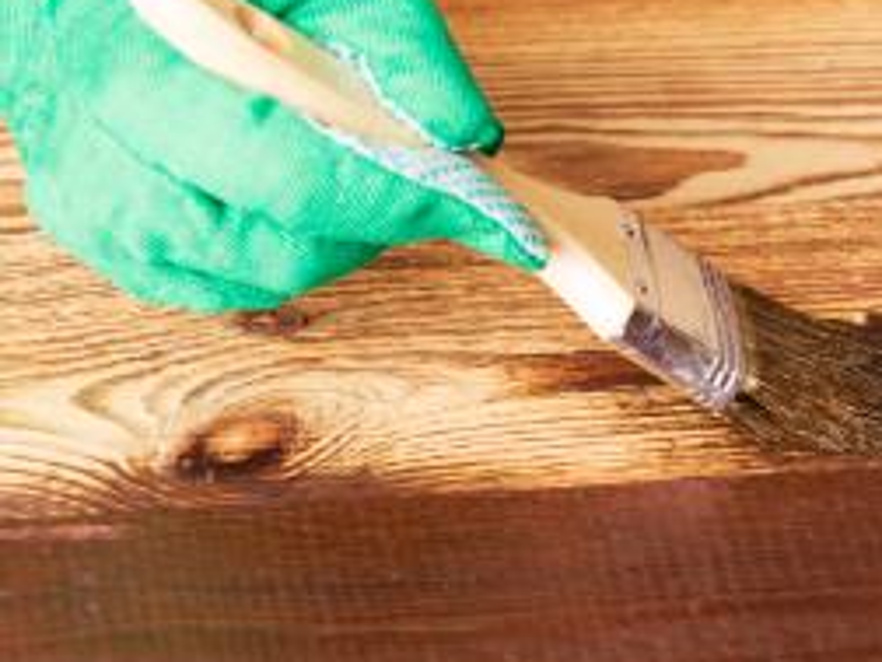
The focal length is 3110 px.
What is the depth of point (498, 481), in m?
0.711
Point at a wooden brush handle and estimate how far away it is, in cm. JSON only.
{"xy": [365, 117], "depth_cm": 62.1}
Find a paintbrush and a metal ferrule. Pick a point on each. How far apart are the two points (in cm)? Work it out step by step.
Paintbrush: at (579, 246), depth ≈ 66.0 cm
Metal ferrule: at (684, 316), depth ≈ 67.6 cm
Offset across the image ≈ 2.6 cm
Depth offset = 67.6 - 66.0 = 1.6 cm
Straight-line distance = √(offset across the image² + depth offset²) = √(2.6² + 1.6²) = 3.1 cm
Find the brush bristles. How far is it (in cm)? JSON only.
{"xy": [817, 383], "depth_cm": 71.8}
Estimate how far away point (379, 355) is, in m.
0.725
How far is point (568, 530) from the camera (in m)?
0.707
